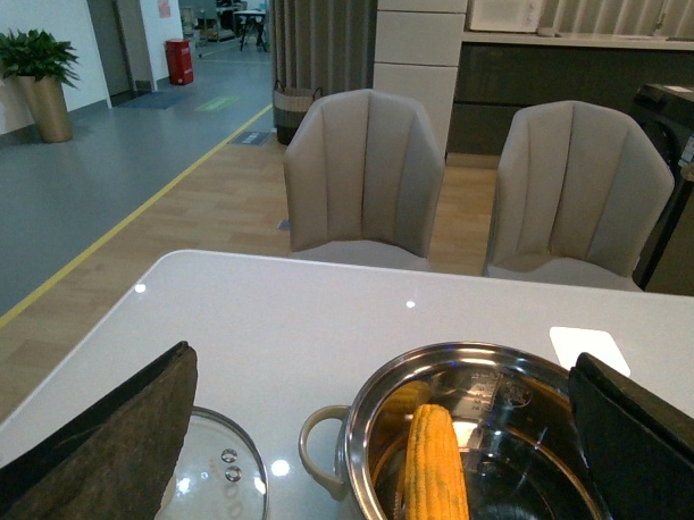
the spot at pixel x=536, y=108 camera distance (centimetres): 125.8
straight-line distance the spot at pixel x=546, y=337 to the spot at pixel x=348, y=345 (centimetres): 29.4
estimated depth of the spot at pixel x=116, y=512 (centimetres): 7.0
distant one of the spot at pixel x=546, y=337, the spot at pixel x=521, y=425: spot at pixel x=546, y=337
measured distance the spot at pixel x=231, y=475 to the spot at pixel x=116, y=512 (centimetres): 43.2
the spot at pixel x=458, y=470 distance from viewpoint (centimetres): 33.8
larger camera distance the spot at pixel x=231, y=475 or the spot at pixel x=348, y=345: spot at pixel x=348, y=345
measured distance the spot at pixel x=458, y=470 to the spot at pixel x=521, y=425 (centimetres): 9.8
